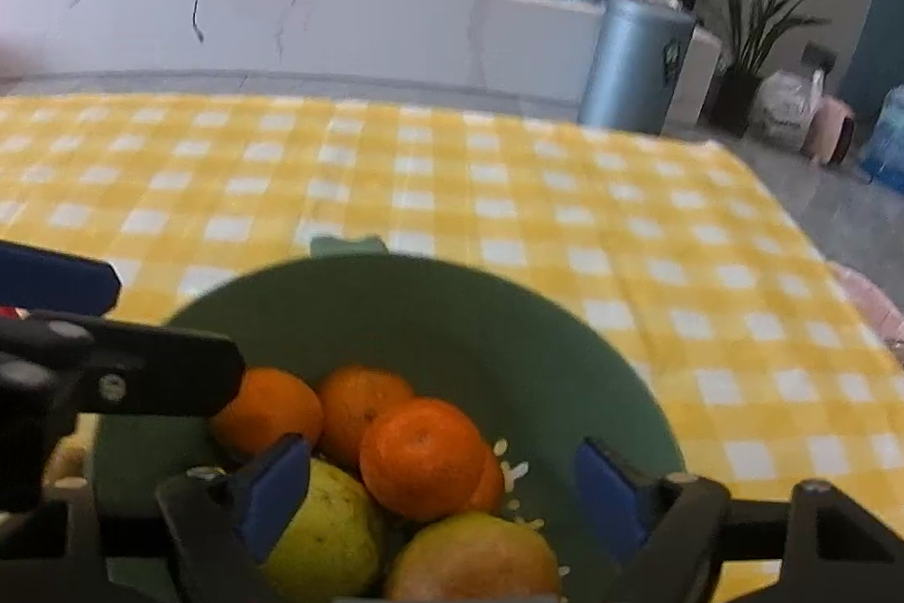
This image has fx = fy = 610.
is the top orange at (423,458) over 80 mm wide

no

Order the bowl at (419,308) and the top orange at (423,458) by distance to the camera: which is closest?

Looks like the top orange.

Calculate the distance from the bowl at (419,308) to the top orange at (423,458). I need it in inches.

I'd say 3.2 in.

